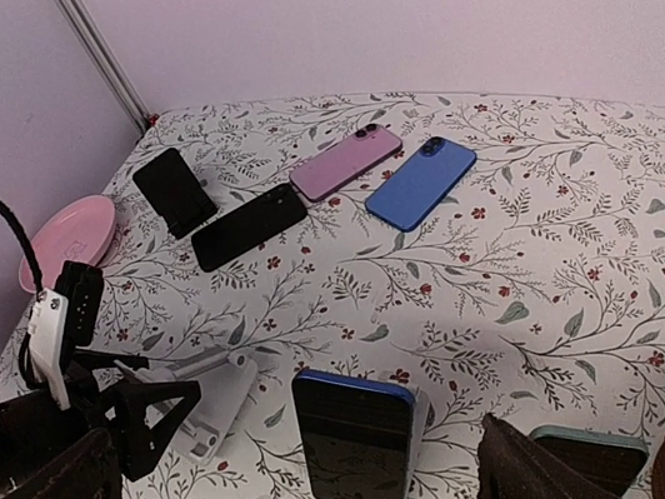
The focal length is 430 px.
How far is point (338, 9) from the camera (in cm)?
53.8
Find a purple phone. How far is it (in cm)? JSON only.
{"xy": [343, 163], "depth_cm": 53.9}
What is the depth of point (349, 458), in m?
0.243
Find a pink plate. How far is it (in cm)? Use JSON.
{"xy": [79, 233], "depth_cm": 63.7}
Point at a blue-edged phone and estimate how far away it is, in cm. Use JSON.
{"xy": [423, 181], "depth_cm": 47.9}
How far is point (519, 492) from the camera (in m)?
0.073
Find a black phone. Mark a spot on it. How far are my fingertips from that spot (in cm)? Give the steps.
Where the fingertips would meet: at (298, 454), depth ≈ 9.3 cm
Black phone: at (275, 210), depth ≈ 52.7 cm
Ahead = object depth - fingertip depth = 52.7 - 9.3 = 43.4 cm
Right of the fingertips ≈ -2.3 cm
Down from the fingertips ≈ -8.4 cm
Straight-line distance = √(ahead² + right² + down²) = √(43.4² + (-2.3)² + (-8.4)²) = 44.3 cm
